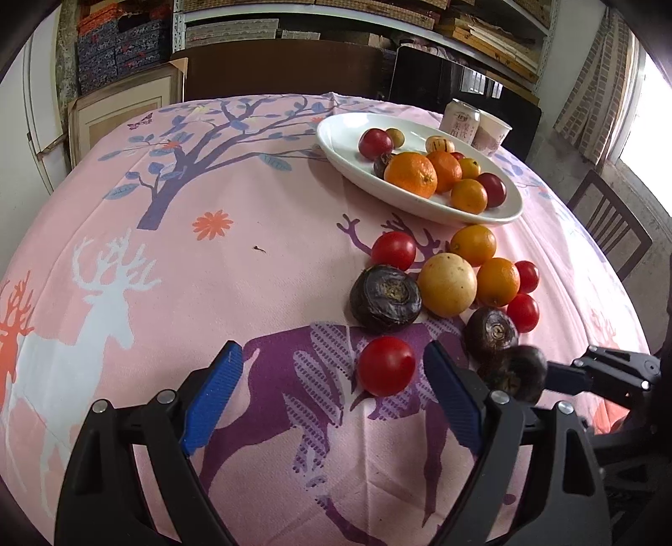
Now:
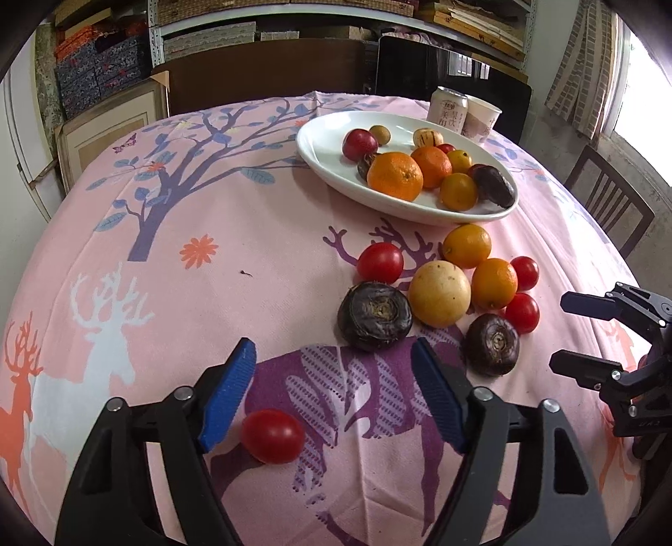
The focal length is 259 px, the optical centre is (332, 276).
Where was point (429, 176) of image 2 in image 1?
[441, 179]
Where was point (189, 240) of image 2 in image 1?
[203, 213]
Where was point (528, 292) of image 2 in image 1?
[529, 294]
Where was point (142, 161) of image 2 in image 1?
[157, 139]
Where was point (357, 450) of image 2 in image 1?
[362, 432]
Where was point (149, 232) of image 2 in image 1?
[162, 203]
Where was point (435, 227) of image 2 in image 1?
[443, 226]
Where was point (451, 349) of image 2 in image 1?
[454, 339]
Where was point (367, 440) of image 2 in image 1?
[372, 421]
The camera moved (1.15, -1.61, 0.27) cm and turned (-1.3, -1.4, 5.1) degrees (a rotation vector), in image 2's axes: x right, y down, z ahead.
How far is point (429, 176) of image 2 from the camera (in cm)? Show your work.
In image 1: (441, 179)
Lens distortion: too large to triangulate
Depth ≈ 22.1 cm
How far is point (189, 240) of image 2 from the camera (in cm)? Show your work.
In image 1: (203, 213)
Lens distortion: too large to triangulate
Depth ≈ 18.6 cm
